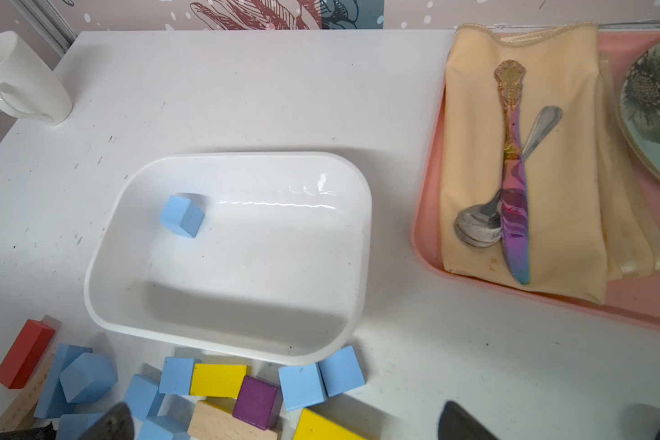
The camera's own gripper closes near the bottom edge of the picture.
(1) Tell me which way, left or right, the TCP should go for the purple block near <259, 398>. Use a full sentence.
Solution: To center on the purple block near <259, 398>, the arm must translate left.
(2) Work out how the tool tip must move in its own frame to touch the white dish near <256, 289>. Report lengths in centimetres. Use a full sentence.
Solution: In the end effector's own frame, reaching the white dish near <256, 289> takes a move of 3 centimetres to the left, 8 centimetres down and 19 centimetres forward.
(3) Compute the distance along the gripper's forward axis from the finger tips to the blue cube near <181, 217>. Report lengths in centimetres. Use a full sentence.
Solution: The gripper's remaining advance to be level with the blue cube near <181, 217> is 23 centimetres.
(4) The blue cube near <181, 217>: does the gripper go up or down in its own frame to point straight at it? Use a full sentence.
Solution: In the tool frame, the vertical direction toward the blue cube near <181, 217> is down.
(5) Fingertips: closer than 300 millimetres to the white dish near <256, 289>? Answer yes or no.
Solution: Yes.
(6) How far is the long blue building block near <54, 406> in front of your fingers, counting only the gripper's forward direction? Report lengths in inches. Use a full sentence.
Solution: The forward distance from the fingertips along the gripper's axis to the long blue building block near <54, 406> is 5 inches.
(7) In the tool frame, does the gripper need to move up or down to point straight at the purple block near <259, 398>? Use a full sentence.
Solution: In gripper coordinates, the vertical direction toward the purple block near <259, 398> is down.
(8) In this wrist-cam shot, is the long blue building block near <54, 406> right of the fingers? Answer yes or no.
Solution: No.
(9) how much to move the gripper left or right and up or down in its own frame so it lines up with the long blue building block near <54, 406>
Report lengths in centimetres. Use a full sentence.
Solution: To line the gripper up with the long blue building block near <54, 406> in its own frame, it should move 21 centimetres to the left and 16 centimetres down.
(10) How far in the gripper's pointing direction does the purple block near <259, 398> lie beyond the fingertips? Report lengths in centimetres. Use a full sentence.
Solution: Ignoring sideways offset, the purple block near <259, 398> is ahead of the fingertips along the approach axis by 10 centimetres.
